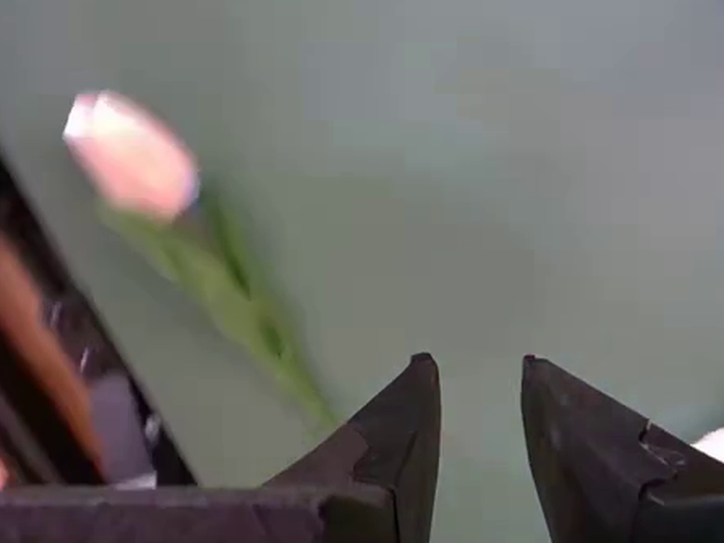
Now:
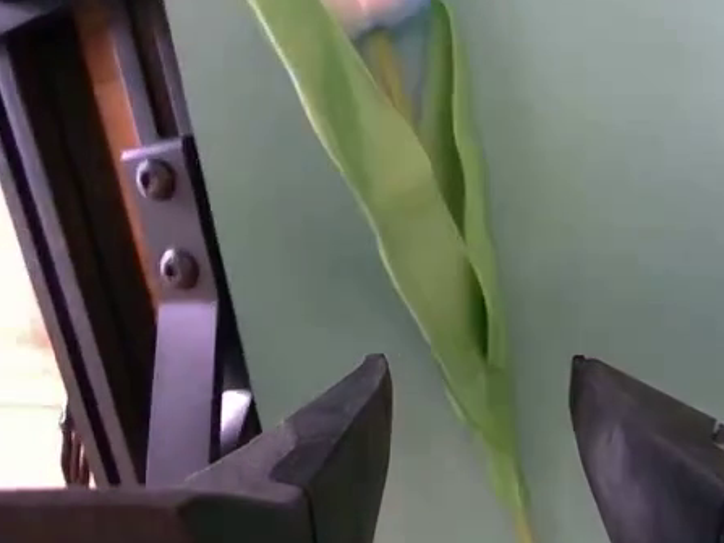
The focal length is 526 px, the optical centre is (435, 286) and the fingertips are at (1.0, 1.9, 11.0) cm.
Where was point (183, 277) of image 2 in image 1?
[99, 366]
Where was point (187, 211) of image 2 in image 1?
[91, 333]
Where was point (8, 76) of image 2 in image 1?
out of view
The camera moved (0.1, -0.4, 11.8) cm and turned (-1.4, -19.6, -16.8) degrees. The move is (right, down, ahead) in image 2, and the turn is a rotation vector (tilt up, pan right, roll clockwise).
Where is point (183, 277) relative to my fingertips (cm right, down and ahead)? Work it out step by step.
Same point in image 1: (99, 366)
Lens distortion: small
With the camera's turn undone = (99, 366) rotated by (1.4, 19.6, 16.8) degrees = (307, 280)
Shift in x = 307 - 183 = 124 px
Pixels from centre = 307 - 435 = -128 px
Depth = (focal length * move right - pixels from centre * move ahead) / shift = (526 * 0.1 - (-128) * 11.8) / 124 = (52.6 - (-1510.4)) / 124 = 1563 / 124 = 12.6 cm
Right of the camera = (x - centre x) * depth / focal length = (183 - 435) * 12.6 / 526 = -6.0 cm
Down from the camera = (y - centre y) * depth / focal length = (277 - 286) * 12.6 / 526 = -0.2 cm
From the fingertips = (right, down, depth) - fingertips = (-6.0, -0.2, 12.6) - (1.0, 1.9, 11.0) = (-7.0, -2.1, 1.6) cm
Is that point where the fingertips would close? no
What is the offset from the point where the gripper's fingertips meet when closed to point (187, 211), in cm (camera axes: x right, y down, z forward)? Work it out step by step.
Same point in image 1: (91, 333)
Lens distortion: small
With the camera's turn undone = (91, 333) rotated by (1.4, 19.6, 16.8) degrees = (309, 251)
Shift in x = 309 - 187 = 122 px
Pixels from centre = 309 - 435 = -126 px
Depth = (focal length * move right - pixels from centre * move ahead) / shift = (526 * 0.1 - (-126) * 11.8) / 122 = (52.6 - (-1486.8)) / 122 = 1539.4 / 122 = 12.6 cm
Right of the camera = (x - centre x) * depth / focal length = (187 - 435) * 12.6 / 526 = -5.9 cm
Down from the camera = (y - centre y) * depth / focal length = (211 - 286) * 12.6 / 526 = -1.8 cm
From the fingertips = (right, down, depth) - fingertips = (-5.9, -1.8, 12.6) - (1.0, 1.9, 11.0) = (-6.9, -3.7, 1.6) cm
Is that point where the fingertips would close? no
